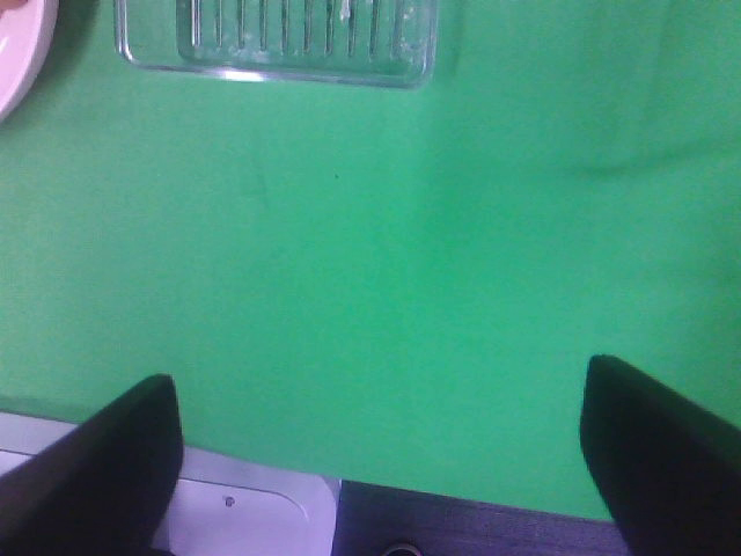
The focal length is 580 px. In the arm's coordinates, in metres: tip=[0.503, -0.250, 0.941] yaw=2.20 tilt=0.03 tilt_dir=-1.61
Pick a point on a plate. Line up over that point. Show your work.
Plate: at (27, 26)
Spot straight below the gripper: (370, 189)
Gap right in the image ~ -0.167 m
Gap up in the image ~ 0.077 m
Image right, in the arm's axes = (cos(yaw), sin(yaw)) = (cos(2.20), sin(2.20)) = (-0.589, 0.808)
Image up, in the arm's axes = (-sin(yaw), cos(yaw)) = (-0.808, -0.589)
Move = gap right * image right + gap up * image up = -0.167 * (-0.589, 0.808) + 0.077 * (-0.808, -0.589) = (0.036, -0.180) m
New position = tip + move = (0.503, -0.250) + (0.036, -0.180) = (0.539, -0.430) m
Distance to move = sqrt(0.036**2 + (-0.180)**2) = 0.184 m
Lined up to begin with (within 0.02 m)? 0.184 >= 0.02, so no
